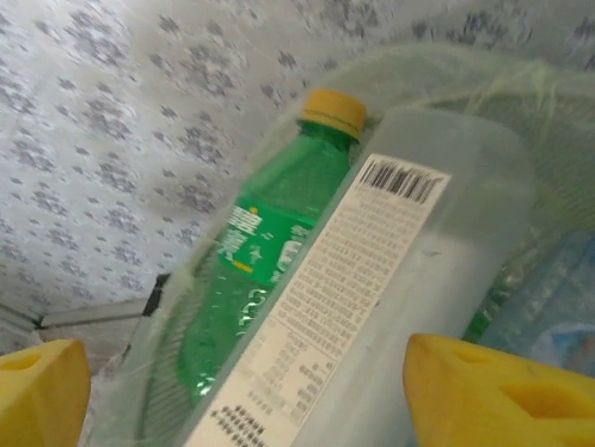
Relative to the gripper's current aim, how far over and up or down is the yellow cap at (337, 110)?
0.044 meters right, 0.010 meters up
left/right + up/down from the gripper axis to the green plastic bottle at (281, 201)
0.017 meters right, 0.024 meters down
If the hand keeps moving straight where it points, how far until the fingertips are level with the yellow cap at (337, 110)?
0.142 meters
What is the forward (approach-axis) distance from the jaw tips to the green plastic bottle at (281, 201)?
0.114 meters
